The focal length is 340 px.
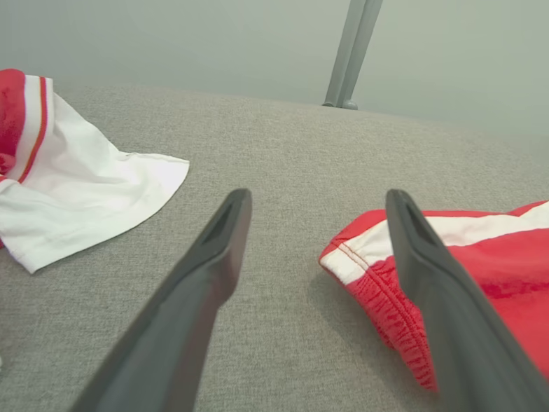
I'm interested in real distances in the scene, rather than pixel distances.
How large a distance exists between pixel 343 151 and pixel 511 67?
705 millimetres

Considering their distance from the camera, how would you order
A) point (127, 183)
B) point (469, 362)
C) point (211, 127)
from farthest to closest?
point (211, 127) → point (127, 183) → point (469, 362)

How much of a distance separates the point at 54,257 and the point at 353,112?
1.242 feet

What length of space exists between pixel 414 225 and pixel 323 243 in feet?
0.559

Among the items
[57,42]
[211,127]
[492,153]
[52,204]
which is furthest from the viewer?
[57,42]

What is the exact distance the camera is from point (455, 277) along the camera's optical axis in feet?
0.237

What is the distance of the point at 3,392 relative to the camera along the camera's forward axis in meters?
0.170

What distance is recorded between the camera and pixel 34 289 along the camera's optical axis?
0.674ft

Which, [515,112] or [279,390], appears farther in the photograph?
[515,112]

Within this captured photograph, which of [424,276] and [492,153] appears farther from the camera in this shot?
[492,153]

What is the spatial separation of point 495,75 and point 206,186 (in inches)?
32.66

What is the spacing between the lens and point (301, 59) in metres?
0.702

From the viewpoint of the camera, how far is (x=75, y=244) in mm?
220

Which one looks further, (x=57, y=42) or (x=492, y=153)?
(x=57, y=42)

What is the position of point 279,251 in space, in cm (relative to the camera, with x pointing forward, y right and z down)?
(24.7, 0.4, 3.2)

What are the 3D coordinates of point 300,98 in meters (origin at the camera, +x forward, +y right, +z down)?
(0.762, 0.058, -0.244)

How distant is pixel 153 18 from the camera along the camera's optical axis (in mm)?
624

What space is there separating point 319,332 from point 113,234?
0.476 ft

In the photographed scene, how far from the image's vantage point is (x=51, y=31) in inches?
24.53

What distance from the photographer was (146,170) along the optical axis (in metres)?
0.276

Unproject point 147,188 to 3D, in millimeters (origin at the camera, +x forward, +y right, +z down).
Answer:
(265, -94, -14)

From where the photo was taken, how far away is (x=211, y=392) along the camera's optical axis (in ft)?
0.599

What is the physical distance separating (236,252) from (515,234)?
24.5 cm
